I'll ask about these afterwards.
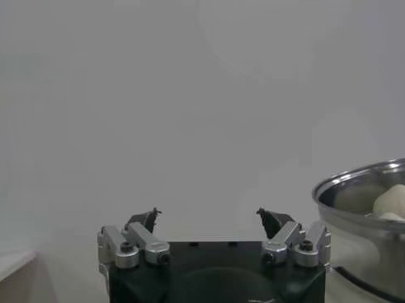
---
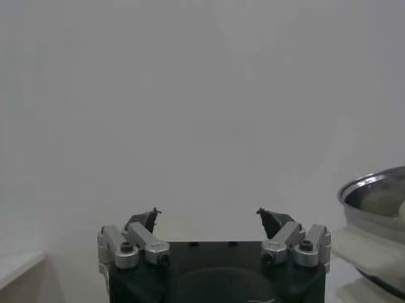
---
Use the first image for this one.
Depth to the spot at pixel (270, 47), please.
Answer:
roughly 587 millimetres
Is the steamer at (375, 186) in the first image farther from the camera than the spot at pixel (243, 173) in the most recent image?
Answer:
no
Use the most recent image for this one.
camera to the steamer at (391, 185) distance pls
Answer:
roughly 388 millimetres
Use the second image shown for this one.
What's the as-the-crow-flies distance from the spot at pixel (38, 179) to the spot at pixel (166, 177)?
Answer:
roughly 304 millimetres
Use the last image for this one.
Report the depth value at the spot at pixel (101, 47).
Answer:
roughly 584 millimetres
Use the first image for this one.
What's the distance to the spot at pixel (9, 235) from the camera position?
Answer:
roughly 647 millimetres
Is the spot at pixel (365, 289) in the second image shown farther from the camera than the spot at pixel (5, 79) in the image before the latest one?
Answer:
no
